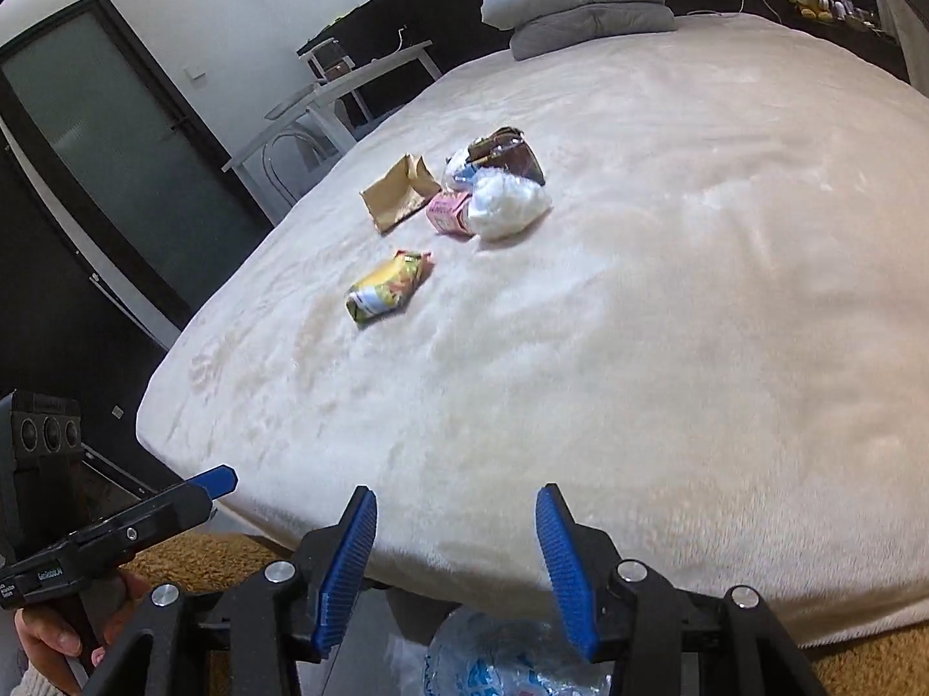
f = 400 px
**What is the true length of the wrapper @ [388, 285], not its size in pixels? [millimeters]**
74 mm.

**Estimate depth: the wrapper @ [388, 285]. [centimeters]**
26.9 cm.

